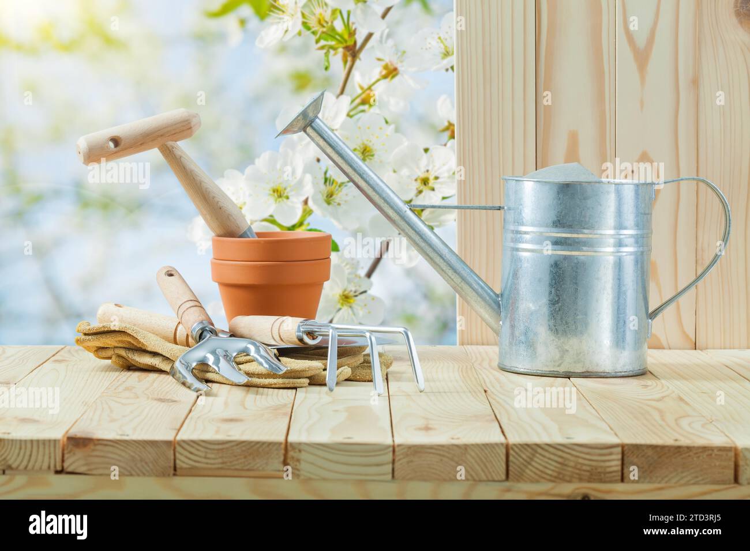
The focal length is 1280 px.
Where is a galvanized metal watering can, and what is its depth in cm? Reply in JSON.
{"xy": [545, 262], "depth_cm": 100.0}
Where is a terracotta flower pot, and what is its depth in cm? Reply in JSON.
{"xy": [272, 272], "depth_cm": 107.6}
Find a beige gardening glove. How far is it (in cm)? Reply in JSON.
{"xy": [165, 355], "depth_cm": 103.8}
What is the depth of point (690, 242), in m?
1.132
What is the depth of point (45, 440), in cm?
85.9
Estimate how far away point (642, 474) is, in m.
0.849
